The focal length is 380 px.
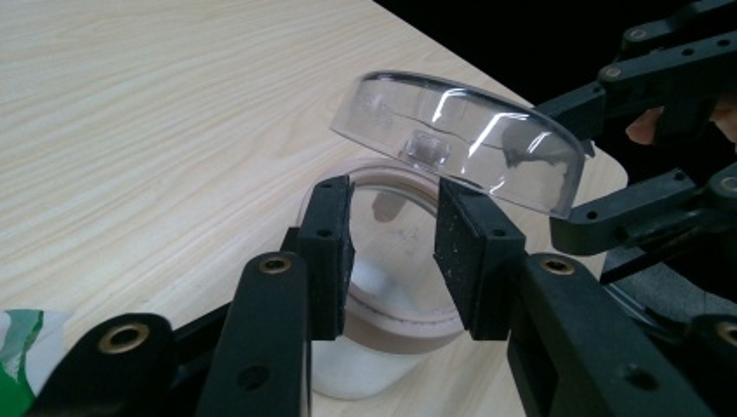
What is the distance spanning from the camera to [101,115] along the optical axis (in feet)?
0.823

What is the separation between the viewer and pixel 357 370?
0.512 ft

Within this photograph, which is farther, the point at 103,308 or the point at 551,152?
the point at 103,308

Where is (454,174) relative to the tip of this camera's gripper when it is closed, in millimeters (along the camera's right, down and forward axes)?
(12, -11, -13)

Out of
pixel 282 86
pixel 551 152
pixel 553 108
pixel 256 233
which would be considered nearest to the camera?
pixel 551 152

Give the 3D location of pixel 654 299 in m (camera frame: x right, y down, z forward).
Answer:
(0.960, 0.305, 1.256)

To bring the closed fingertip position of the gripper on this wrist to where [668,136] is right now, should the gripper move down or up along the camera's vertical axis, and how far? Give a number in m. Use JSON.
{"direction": "up", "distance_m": 0.035}

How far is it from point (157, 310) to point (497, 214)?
0.577ft

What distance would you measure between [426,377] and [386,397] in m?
0.026

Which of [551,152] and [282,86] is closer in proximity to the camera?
[551,152]

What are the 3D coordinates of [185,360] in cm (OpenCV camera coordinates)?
(-3.2, 2.6, 6.5)

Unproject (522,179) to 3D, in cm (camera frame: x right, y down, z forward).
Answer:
(4.0, -0.8, 9.8)

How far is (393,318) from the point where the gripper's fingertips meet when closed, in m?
0.032

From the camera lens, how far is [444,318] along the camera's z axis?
121mm

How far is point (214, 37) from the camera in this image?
1.117 feet

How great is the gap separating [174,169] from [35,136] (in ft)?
0.265

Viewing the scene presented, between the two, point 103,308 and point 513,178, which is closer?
point 513,178

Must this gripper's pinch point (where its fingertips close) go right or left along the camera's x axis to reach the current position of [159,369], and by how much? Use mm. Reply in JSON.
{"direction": "left", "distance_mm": 41}

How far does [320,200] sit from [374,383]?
10.9 centimetres

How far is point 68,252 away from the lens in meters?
0.192

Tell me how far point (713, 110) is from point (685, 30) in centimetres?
3.7

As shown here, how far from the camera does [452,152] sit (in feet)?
0.320

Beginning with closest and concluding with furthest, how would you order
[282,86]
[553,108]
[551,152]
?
[551,152] < [553,108] < [282,86]

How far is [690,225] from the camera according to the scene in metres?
0.118

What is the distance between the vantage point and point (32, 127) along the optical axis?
0.753 ft

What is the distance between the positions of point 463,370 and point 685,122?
0.164 m

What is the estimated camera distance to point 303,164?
277 millimetres
